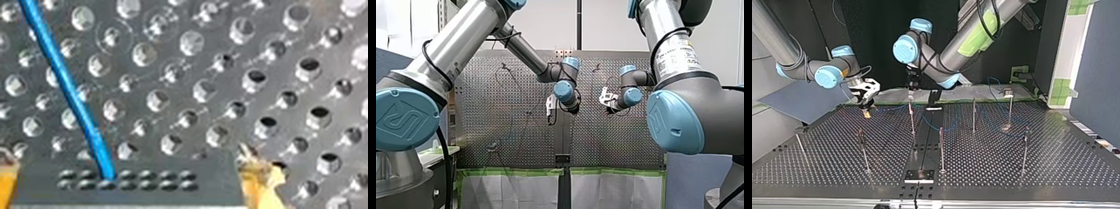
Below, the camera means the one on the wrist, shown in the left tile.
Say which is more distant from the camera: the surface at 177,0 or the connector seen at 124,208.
the surface at 177,0
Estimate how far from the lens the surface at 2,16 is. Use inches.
11.4 inches
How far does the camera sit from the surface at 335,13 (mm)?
261 millimeters
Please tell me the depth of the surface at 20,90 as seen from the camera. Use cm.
30.3 centimeters
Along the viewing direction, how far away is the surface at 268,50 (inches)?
10.7 inches
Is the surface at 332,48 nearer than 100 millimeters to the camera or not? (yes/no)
no
